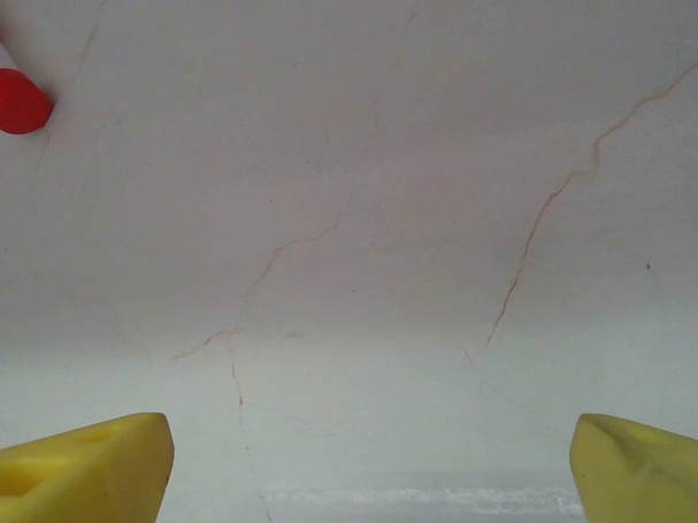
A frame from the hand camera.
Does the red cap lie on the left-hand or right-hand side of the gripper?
Left.
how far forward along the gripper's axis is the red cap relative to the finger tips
18.6 cm.
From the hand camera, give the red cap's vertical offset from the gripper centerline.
Up 4.4 cm.
